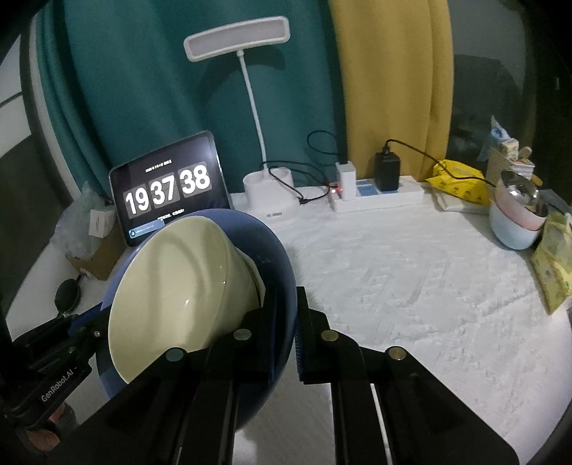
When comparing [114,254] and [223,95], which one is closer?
[223,95]

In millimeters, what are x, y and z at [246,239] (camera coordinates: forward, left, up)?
(152, 25, -4)

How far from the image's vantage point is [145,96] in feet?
1.074

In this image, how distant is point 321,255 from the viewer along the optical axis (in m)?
0.321

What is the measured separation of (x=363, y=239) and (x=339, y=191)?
104 mm

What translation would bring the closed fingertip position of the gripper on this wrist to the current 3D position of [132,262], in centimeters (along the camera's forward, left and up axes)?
(1.7, 12.2, 1.3)

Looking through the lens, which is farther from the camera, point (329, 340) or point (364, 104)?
point (364, 104)

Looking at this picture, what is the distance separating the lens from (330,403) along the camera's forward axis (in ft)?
0.546

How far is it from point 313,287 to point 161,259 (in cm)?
19.2

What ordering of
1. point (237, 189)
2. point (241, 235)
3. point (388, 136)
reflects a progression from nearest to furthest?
1. point (241, 235)
2. point (388, 136)
3. point (237, 189)

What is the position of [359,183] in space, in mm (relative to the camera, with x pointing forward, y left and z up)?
(407, -150, 98)

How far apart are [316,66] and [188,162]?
0.991 feet

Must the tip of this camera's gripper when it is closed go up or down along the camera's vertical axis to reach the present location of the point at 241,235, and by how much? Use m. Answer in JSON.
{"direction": "up", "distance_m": 0.035}

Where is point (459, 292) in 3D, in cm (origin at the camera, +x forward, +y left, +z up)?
(21.6, -23.6, -7.9)

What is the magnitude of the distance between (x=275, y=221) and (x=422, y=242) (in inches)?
9.90

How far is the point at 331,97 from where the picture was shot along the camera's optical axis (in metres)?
0.359

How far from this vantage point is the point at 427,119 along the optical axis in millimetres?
305

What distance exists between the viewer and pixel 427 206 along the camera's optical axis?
1.163ft

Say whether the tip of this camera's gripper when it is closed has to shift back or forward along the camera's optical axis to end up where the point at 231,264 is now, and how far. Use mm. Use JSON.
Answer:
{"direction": "back", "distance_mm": 29}

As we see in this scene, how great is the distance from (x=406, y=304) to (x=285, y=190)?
278mm

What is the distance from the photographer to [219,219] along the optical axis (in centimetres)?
16.3

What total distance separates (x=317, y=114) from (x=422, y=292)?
0.354 meters

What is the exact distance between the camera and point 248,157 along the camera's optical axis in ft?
1.362

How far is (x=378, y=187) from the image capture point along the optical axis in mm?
382

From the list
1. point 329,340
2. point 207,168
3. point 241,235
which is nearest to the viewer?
point 329,340

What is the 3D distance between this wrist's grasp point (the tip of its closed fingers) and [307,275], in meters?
0.173

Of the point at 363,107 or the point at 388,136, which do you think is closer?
the point at 363,107
